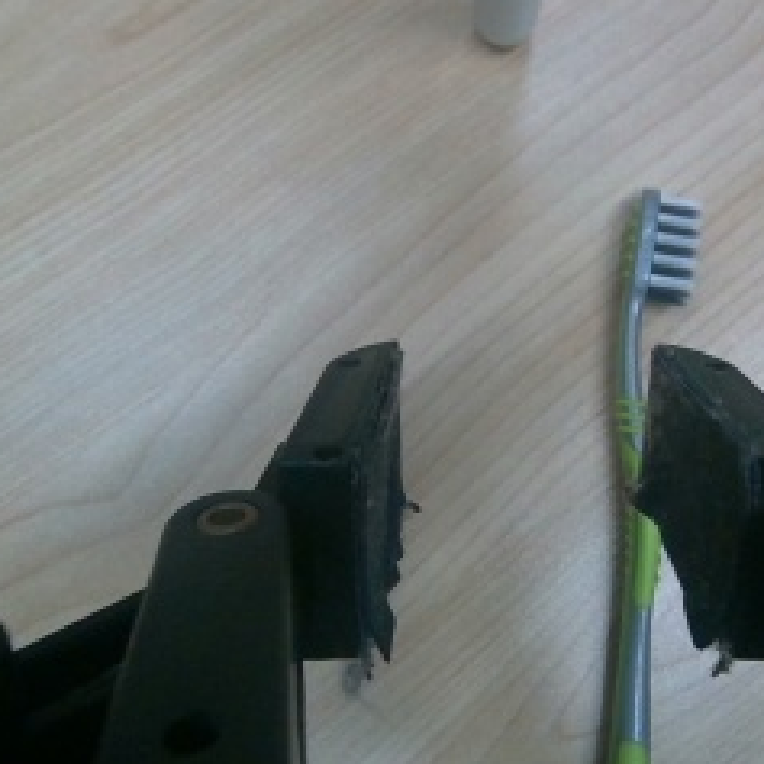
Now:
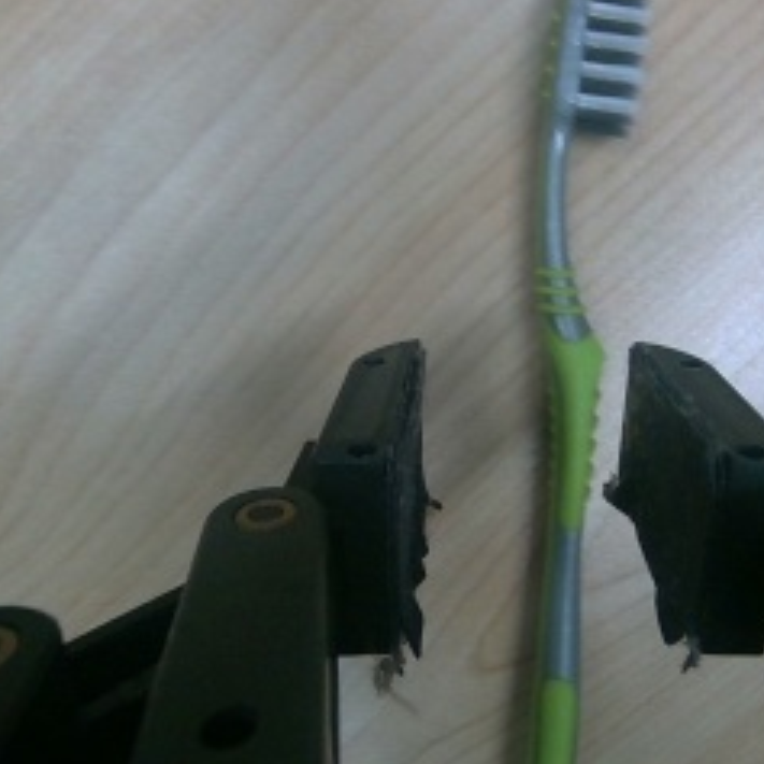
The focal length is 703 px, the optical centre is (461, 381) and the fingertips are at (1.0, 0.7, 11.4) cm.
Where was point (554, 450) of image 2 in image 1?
[628, 541]
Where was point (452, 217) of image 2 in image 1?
[551, 359]
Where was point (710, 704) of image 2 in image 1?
out of view
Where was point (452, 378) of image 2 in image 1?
[546, 483]
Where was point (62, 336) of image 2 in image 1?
[244, 433]
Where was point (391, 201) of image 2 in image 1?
[505, 344]
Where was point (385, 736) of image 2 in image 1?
out of view
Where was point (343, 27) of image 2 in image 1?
[477, 221]
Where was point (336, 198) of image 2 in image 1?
[464, 340]
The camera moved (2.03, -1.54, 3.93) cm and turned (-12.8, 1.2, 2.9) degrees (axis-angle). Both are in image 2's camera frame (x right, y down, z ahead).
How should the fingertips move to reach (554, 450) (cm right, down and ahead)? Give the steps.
In image 1: (628, 541)
Lens distortion: small
With the camera's turn undone = (628, 541) rotated by (12.8, -1.2, -2.9) degrees = (612, 373)
Disparity in y = 373 - 450 = -77 px
Pixels from centre = 373 - 381 = -8 px
Depth = (focal length × move down - pixels from centre × move ahead) / disparity = (703 × (-1.54) - (-8) × 3.93) / (-77) = (-1082.62 - (-31.44)) / (-77) = -1051.18 / (-77) = 13.7 cm
Right of the camera = (x - centre x) × depth / focal length = (554 - 461) × 13.7 / 703 = 1.8 cm
Down from the camera = (y - centre y) × depth / focal length = (450 - 381) × 13.7 / 703 = 1.3 cm
Offset = (right, down, depth) - fingertips = (1.8, 1.3, 13.7) - (1.0, 0.7, 11.4) = (0.8, 0.6, 2.3) cm
Would closing now pinch that exact spot? no
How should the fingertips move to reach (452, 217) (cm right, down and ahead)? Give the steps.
In image 1: (551, 359)
Lens distortion: small
With the camera's turn undone = (551, 359) rotated by (12.8, -1.2, -2.9) degrees = (533, 194)
Disparity in x = 533 - 452 = 81 px
Pixels from centre = 533 - 461 = 72 px
Depth = (focal length × move right - pixels from centre × move ahead) / disparity = (703 × 2.03 - 72 × 3.93) / 81 = (1427.09 - 282.96) / 81 = 1144.13 / 81 = 14.1 cm
Right of the camera = (x - centre x) × depth / focal length = (452 - 461) × 14.1 / 703 = -0.2 cm
Down from the camera = (y - centre y) × depth / focal length = (217 - 381) × 14.1 / 703 = -3.3 cm
Offset = (right, down, depth) - fingertips = (-0.2, -3.3, 14.1) - (1.0, 0.7, 11.4) = (-1.2, -4.0, 2.7) cm
Would closing now pinch that exact spot? no
